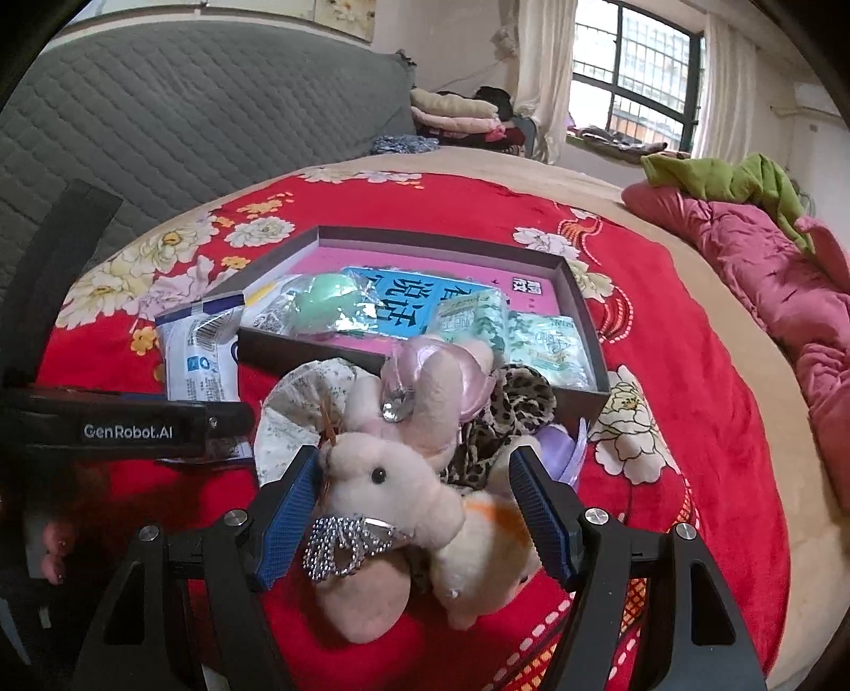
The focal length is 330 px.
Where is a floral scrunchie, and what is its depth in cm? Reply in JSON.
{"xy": [298, 415], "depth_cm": 16.9}
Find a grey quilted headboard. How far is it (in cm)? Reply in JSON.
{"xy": [213, 123], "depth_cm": 50.5}
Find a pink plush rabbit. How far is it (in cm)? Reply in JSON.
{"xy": [393, 489], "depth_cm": 9.5}
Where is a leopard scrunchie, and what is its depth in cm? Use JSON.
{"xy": [510, 420], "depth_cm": 14.4}
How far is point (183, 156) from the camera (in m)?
0.470
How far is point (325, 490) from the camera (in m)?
0.110
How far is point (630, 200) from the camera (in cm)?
80.6
